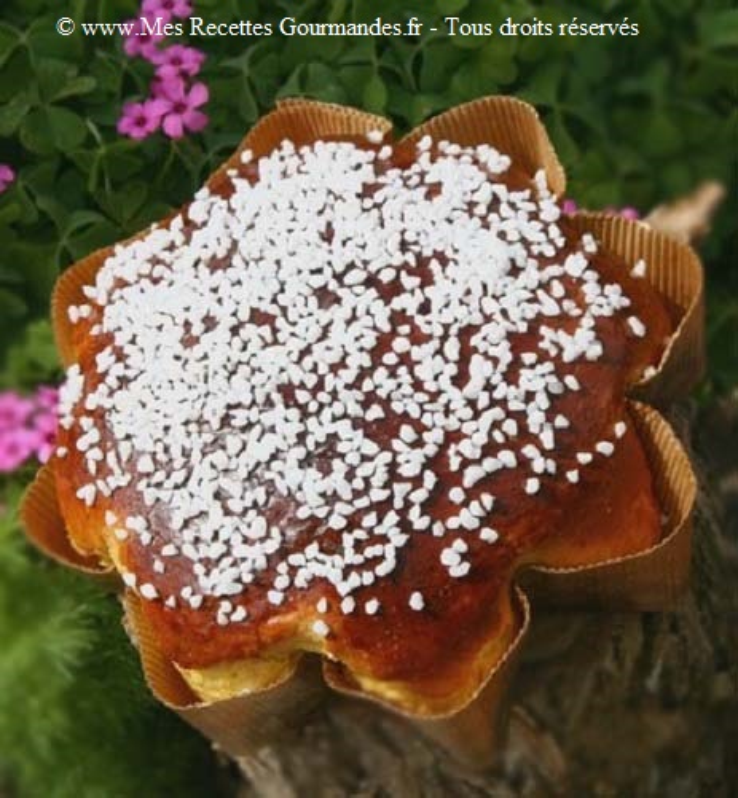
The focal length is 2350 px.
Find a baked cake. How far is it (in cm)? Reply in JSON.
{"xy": [356, 414], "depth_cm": 68.0}
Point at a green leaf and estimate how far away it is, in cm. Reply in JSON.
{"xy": [53, 131], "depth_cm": 88.6}
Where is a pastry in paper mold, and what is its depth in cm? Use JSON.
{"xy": [544, 571], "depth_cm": 67.0}
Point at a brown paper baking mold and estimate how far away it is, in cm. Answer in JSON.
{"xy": [539, 585], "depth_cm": 67.9}
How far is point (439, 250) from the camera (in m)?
0.707
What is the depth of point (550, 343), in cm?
68.9
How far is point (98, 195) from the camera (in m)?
0.892
